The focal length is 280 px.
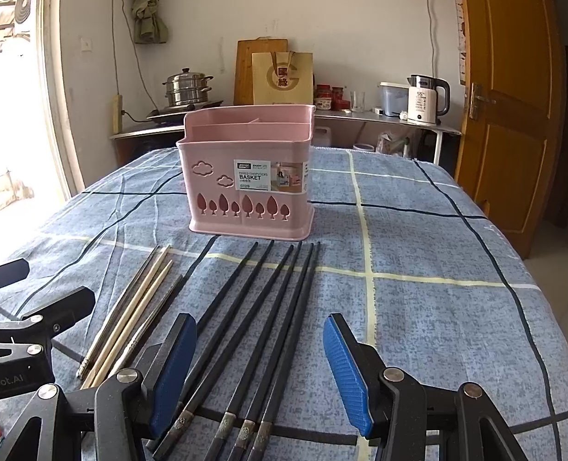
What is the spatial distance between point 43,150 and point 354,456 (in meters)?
1.750

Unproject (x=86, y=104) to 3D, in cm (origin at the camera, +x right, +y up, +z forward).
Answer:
(-100.6, 69.0, 111.2)

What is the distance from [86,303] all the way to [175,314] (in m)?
0.088

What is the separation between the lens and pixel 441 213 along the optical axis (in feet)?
1.213

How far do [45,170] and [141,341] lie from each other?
162.4cm

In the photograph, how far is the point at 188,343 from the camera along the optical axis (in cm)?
9.6

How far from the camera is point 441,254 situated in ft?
0.916

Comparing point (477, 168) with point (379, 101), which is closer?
point (477, 168)

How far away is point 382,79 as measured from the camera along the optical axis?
4.665 feet

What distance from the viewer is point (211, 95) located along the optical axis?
1630 millimetres

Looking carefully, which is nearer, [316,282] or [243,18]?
[316,282]

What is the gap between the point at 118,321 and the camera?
0.199 metres

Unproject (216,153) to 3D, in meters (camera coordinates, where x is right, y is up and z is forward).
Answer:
(-0.068, 0.080, 0.279)

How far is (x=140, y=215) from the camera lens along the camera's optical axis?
368mm

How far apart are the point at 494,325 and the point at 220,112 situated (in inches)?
15.37

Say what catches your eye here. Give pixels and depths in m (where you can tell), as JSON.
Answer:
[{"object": "wooden door", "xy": [504, 101]}, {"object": "table", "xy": [443, 332], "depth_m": 0.190}, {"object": "pink utensil basket", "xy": [247, 184], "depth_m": 0.292}, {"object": "white kettle", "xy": [426, 99], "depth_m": 1.058}, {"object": "paper bag", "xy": [282, 78], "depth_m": 1.295}]

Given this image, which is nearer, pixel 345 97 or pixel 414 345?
pixel 414 345

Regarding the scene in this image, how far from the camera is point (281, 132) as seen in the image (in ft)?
0.988
